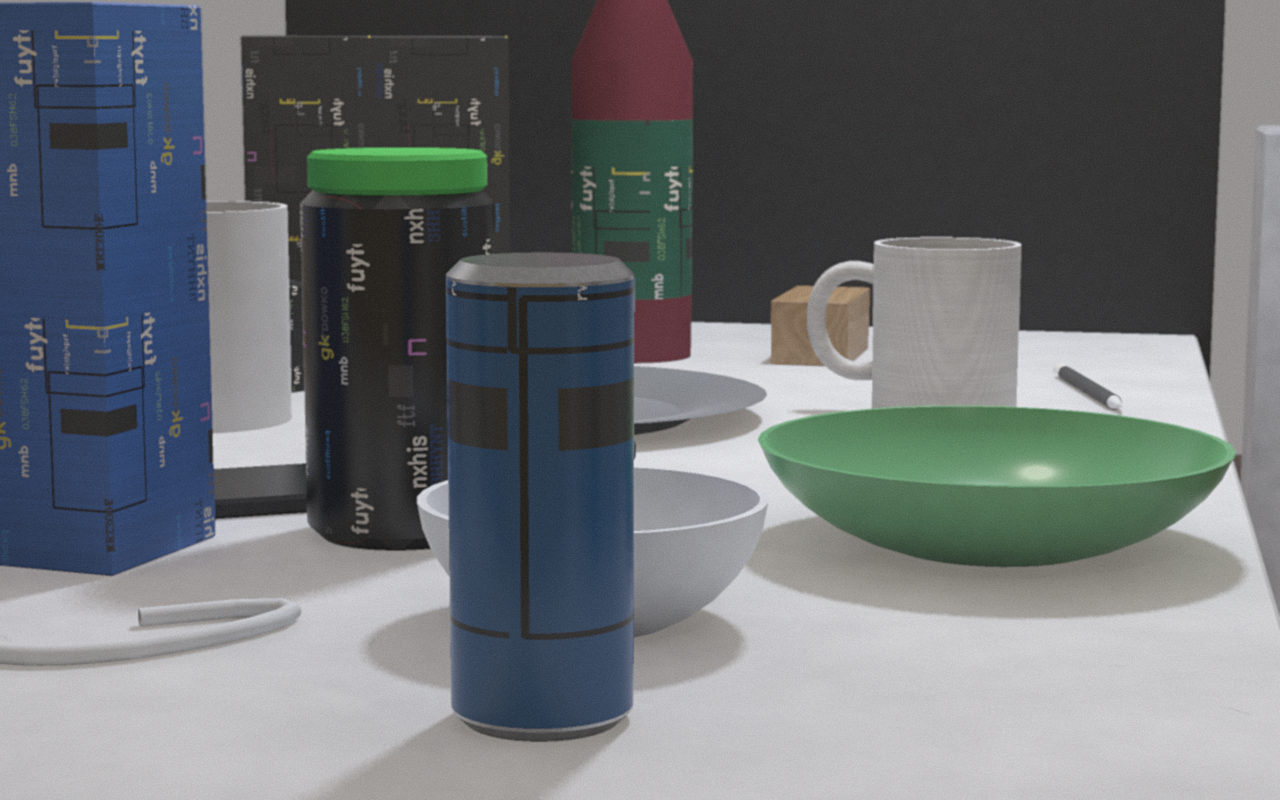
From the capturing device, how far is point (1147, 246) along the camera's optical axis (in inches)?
60.54

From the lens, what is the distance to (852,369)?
1208 millimetres

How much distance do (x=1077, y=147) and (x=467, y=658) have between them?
99.8 centimetres

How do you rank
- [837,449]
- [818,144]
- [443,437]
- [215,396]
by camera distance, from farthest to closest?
[818,144] > [215,396] > [837,449] > [443,437]

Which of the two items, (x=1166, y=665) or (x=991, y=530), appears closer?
(x=1166, y=665)

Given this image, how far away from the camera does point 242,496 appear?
0.938m

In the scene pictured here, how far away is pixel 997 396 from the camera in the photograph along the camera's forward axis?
117.1cm

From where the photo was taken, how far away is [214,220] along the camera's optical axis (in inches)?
44.30

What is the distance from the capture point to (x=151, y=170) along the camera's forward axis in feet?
2.754

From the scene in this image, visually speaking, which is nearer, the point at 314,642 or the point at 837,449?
the point at 314,642

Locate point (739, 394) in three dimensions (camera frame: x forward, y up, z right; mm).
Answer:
(1191, 3, 53)

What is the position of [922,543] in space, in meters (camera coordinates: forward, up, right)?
(0.827, -0.053, 0.104)

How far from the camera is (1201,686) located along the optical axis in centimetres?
69.0

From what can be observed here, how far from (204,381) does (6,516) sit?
0.093 meters

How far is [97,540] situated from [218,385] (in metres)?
0.314

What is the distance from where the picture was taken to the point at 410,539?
0.868 m

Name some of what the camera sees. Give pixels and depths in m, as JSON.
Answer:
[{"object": "bowl", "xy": [995, 459], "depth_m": 0.959}, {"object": "jar", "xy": [382, 331], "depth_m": 0.855}]

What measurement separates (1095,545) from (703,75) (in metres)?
0.818
